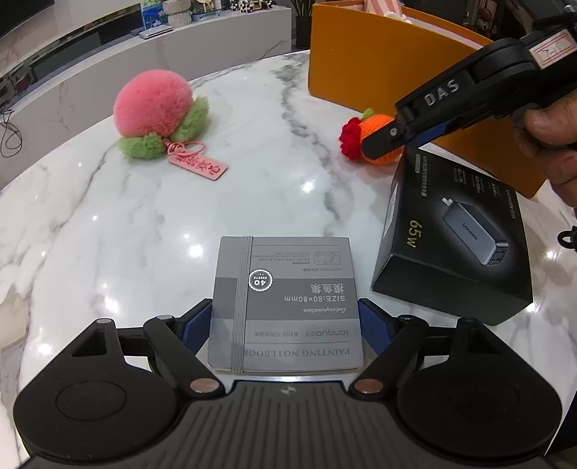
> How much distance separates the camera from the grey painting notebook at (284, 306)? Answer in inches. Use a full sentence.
The range from the camera to the grey painting notebook at (284, 306) is 5.0 in.
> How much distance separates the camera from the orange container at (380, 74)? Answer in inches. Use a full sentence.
The range from the camera to the orange container at (380, 74) is 9.6 in.
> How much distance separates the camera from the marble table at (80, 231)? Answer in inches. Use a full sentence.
The range from the camera to the marble table at (80, 231) is 7.7 in.
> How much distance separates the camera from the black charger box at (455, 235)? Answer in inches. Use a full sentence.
The range from the camera to the black charger box at (455, 235) is 5.5 in.
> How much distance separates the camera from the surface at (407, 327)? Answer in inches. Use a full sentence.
The range from the camera to the surface at (407, 327) is 3.4 in.
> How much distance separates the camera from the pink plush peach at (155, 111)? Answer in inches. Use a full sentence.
The range from the camera to the pink plush peach at (155, 111) is 8.4 in.
